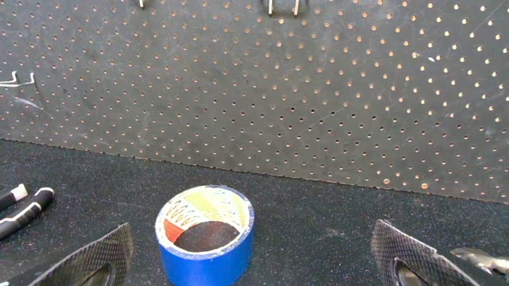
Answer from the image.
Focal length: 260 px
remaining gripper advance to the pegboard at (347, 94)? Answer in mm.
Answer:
Something like 237 millimetres.
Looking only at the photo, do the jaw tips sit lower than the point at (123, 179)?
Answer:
Yes.
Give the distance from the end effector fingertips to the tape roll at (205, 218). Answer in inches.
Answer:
Around 8.4 inches to the tape roll at (205, 218).
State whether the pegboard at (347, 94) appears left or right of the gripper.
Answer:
Right!
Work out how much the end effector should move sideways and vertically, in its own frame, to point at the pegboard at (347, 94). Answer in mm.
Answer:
In gripper coordinates, pointing the fingers straight at the pegboard at (347, 94) calls for a shift of 109 millimetres right and 21 millimetres down.
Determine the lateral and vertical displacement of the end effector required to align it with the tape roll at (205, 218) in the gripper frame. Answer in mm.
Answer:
It's 58 millimetres left and 142 millimetres down in the gripper's frame.
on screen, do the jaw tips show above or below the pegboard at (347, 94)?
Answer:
The jaw tips appear below the pegboard at (347, 94) in the image.
